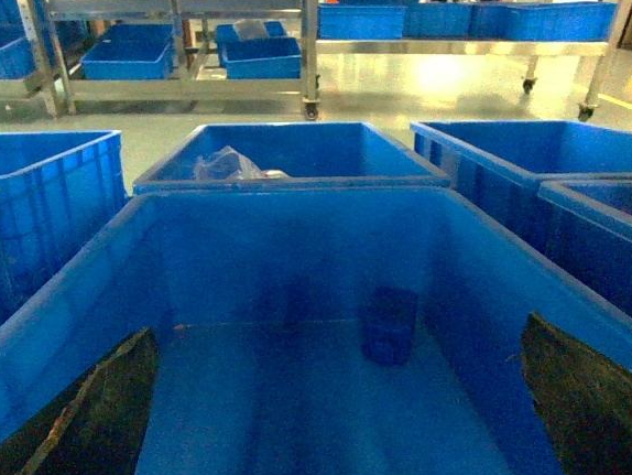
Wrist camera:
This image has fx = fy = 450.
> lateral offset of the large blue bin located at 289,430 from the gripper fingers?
Roughly 1.4cm left.
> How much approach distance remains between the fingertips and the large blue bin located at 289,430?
16.6cm more.
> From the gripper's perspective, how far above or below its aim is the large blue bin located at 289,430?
25.4cm down.
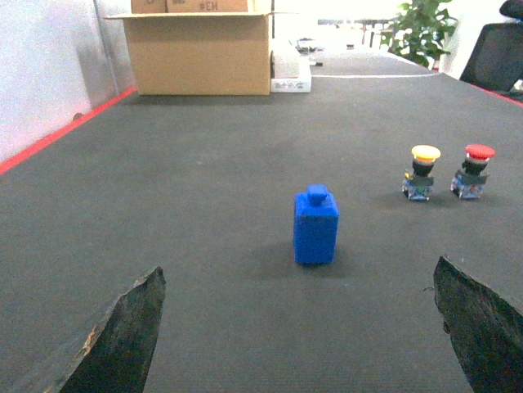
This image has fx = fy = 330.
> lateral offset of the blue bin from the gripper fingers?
Roughly 4.5cm right.
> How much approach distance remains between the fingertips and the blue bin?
22.8cm more.
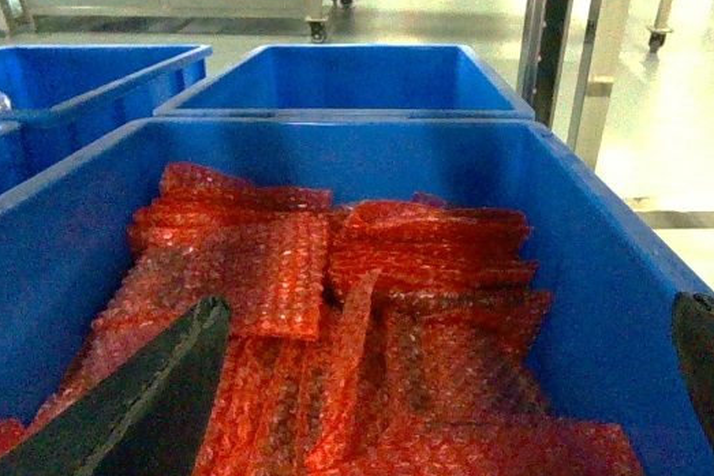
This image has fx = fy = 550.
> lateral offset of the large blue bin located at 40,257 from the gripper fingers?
Roughly 21.7cm left.
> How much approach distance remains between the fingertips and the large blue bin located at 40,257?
17.4cm more.
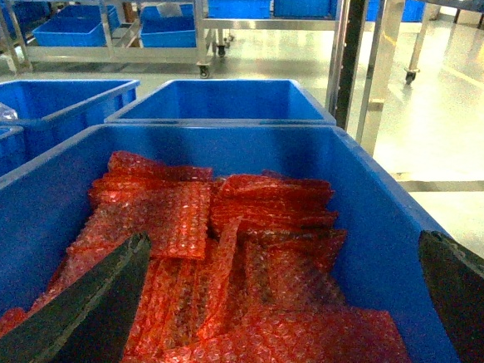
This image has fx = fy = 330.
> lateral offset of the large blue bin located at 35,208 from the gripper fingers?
Roughly 21.7cm left.
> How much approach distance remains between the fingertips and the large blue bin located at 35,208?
17.4cm more.
